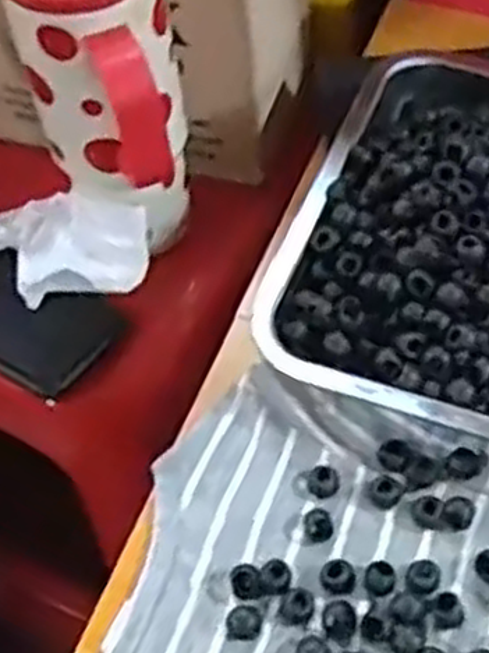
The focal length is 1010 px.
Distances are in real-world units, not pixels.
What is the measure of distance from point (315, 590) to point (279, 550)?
2.6 centimetres

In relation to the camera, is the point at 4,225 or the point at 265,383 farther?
the point at 4,225

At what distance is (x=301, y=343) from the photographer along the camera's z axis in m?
0.512

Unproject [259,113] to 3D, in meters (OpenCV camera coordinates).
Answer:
(0.011, -0.143, 0.678)

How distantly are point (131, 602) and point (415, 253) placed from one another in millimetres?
211

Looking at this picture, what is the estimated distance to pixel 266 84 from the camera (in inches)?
26.50

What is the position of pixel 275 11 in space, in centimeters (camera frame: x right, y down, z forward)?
(2.0, -20.5, 65.5)

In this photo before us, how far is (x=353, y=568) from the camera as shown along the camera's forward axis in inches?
18.18

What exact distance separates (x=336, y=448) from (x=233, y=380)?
0.066m

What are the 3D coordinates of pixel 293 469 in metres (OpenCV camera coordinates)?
(0.024, 0.070, 0.495)

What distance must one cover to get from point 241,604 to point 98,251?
298 mm

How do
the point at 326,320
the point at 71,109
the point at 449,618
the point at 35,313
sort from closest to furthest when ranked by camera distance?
the point at 449,618 → the point at 326,320 → the point at 71,109 → the point at 35,313

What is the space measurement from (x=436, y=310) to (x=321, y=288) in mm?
65

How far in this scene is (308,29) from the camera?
759 mm

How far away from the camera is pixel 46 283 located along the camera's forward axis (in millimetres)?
639

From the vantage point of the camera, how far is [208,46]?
2.098 ft

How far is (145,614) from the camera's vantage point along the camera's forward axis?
1.524 feet

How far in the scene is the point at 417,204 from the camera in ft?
1.653

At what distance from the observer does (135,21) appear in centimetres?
54.2

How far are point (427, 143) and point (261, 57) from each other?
0.541ft

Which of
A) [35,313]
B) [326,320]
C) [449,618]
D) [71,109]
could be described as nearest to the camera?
[449,618]
